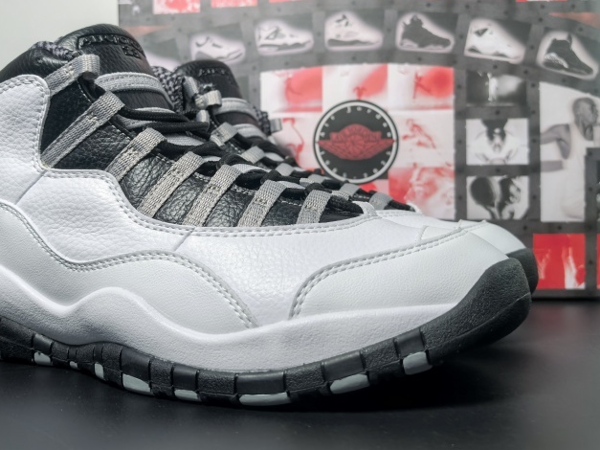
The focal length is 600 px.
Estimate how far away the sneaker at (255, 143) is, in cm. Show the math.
Opposite edges: (152, 66), (534, 291)
Actual size parallel to the image plane ≈ 28.2 cm
Size in pixels = √((534 − 152)² + (291 − 66)²) = 443 px
Depth = focal length × actual size / size in pixels = 600 × 28.2 / 443 = 38.2 cm
